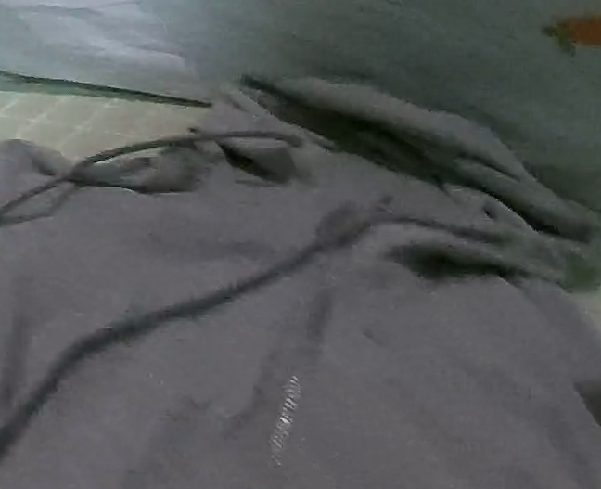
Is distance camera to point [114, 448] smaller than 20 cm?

no

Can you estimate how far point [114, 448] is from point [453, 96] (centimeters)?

They're about 37.3 cm apart.

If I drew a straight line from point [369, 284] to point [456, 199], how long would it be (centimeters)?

Somewhere around 13.6 cm.

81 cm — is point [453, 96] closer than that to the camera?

yes

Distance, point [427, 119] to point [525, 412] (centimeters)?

Approximately 23.6 cm.

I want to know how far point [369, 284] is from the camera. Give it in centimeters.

It's 36.0 cm away.

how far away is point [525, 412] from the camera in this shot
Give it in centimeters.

The depth is 31.3 cm.

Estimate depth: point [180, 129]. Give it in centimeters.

Roughly 50.4 cm from the viewpoint.

